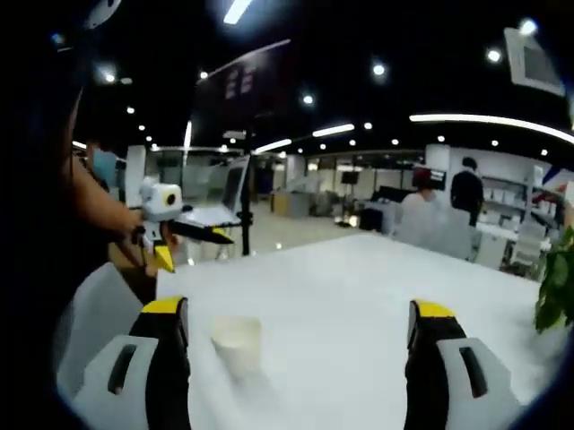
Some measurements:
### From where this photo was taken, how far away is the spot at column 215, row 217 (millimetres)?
736 mm

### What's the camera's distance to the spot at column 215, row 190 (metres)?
6.188 m

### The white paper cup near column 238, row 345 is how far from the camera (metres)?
0.182 m

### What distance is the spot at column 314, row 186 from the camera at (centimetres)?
610.0 cm

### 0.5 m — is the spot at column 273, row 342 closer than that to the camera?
yes

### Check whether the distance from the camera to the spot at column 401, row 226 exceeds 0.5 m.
yes

